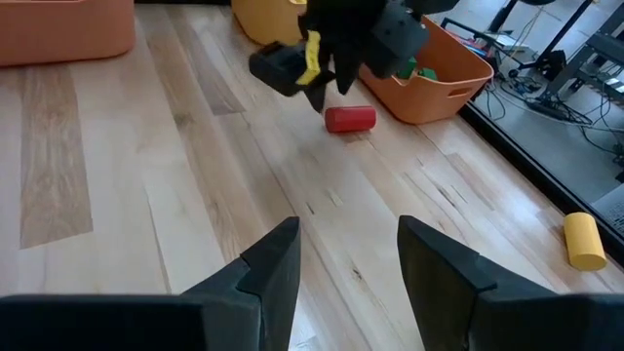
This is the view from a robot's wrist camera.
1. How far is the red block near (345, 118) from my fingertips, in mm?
288 millimetres.
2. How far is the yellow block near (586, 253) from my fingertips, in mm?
351 millimetres.
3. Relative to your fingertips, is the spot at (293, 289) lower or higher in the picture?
Lower.
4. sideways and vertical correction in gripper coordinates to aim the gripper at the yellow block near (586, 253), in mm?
Right by 269 millimetres / down by 133 millimetres.
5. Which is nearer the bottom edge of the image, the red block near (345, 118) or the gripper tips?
The gripper tips.
